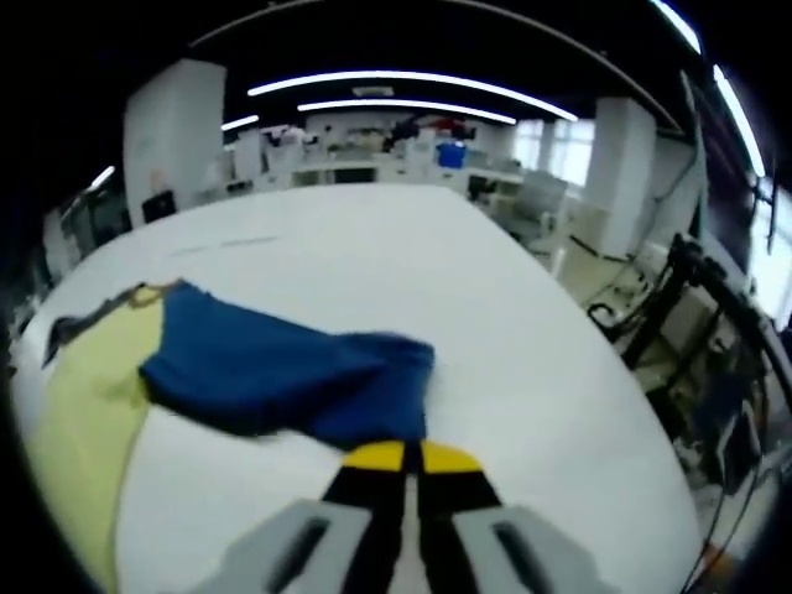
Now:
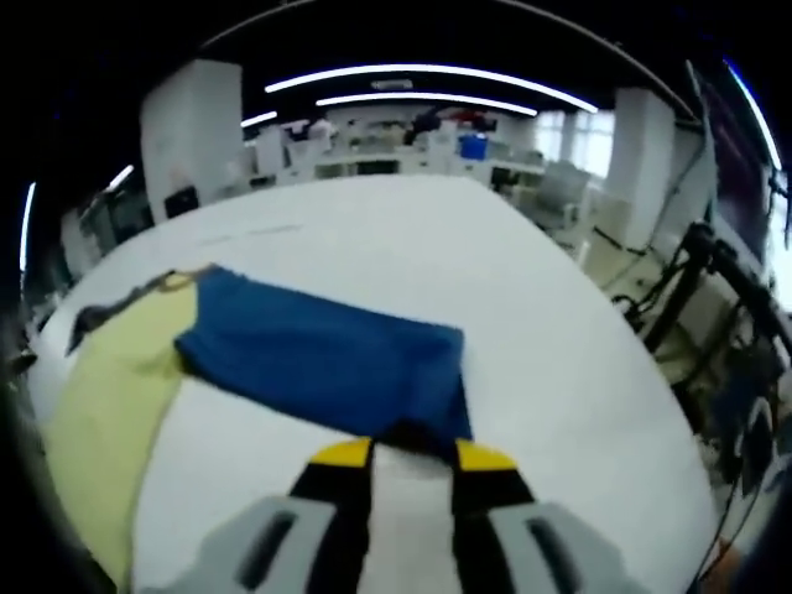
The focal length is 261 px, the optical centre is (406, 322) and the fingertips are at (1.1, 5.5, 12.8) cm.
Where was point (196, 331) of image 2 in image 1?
[161, 354]
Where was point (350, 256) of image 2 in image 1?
[322, 273]
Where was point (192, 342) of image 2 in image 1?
[157, 367]
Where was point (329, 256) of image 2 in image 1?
[300, 273]
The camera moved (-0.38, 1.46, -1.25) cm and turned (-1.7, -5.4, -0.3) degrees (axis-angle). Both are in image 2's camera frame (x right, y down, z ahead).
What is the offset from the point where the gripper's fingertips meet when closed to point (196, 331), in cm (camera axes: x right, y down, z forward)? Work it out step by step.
Match in image 1: (161, 354)
Lens distortion: too large to triangulate
Estimated depth ~ 19.9 cm
Right of the camera ~ -21.0 cm
Down from the camera ~ 0.8 cm
Offset = (right, down, depth) - fingertips = (-21.0, 0.8, 19.9) - (1.1, 5.5, 12.8) = (-22.1, -4.7, 7.1) cm
Would closing now pinch that exact spot? no
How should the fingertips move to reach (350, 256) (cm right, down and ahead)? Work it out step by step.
Match in image 1: (322, 273)
Lens distortion: small
Without the rotation = (322, 273) rotated by (1.7, 5.4, 0.3) degrees = (348, 266)
Shift in y = 266 - 256 = 10 px
Pixels from centre = 266 - 322 = -56 px
Depth = (focal length * move down - pixels from centre * move ahead) / shift = (261 * 1.46 - (-56) * (-1.25)) / 10 = (381.06 - 70) / 10 = 311.06 / 10 = 31.1 cm
Right of the camera ~ -6.8 cm
Down from the camera ~ -8.1 cm
Offset = (right, down, depth) - fingertips = (-6.8, -8.1, 31.1) - (1.1, 5.5, 12.8) = (-7.9, -13.6, 18.3) cm
Would closing now pinch that exact spot? no
